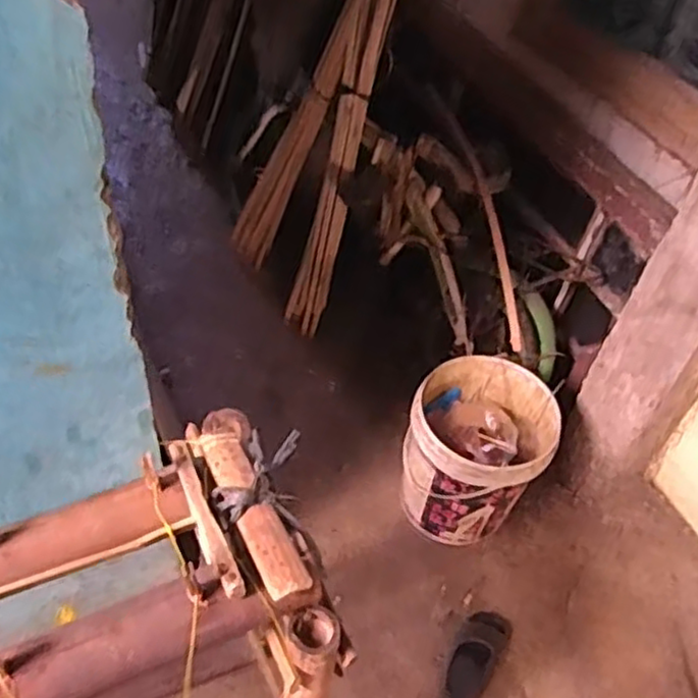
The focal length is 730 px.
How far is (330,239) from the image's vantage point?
212.4 centimetres

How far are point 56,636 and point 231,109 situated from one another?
231.0cm

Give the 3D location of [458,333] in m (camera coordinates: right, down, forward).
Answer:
(0.271, -0.022, 1.891)

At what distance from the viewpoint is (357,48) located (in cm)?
196.1

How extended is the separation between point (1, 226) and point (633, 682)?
4.935 ft

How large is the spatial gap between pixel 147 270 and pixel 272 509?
172.1 centimetres

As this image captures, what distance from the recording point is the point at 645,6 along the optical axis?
1802 millimetres

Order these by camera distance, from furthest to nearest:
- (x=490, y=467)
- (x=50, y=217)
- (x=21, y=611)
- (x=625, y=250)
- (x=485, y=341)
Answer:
(x=485, y=341), (x=625, y=250), (x=490, y=467), (x=21, y=611), (x=50, y=217)

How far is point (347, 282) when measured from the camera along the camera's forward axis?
2.20 meters

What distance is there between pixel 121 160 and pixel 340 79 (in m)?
1.12

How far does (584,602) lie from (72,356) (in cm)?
129.3

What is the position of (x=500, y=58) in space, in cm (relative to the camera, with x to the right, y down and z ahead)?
(37.3, -70.5, 198.3)

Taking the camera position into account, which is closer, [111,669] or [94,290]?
[111,669]

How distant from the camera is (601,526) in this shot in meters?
1.78

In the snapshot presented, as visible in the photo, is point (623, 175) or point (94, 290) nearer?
point (94, 290)

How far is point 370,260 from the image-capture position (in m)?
2.17

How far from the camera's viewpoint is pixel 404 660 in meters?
1.51

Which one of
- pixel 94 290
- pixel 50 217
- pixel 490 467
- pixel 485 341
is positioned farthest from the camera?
pixel 485 341

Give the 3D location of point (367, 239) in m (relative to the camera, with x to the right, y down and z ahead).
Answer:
(0.045, -0.292, 2.163)

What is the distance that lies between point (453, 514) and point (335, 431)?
0.45 meters

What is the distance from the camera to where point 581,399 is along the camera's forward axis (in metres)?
1.75

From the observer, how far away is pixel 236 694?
139.0 centimetres

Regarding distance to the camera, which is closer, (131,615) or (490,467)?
(131,615)
